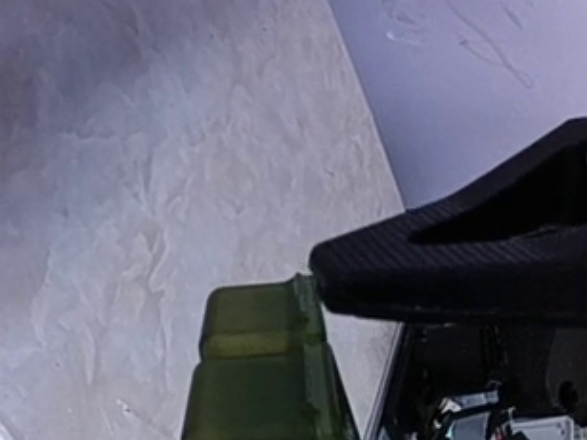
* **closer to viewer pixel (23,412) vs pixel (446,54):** Pixel (23,412)
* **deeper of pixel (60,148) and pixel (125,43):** Pixel (125,43)
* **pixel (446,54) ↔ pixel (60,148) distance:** 50.2 cm
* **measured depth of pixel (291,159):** 43.1 cm
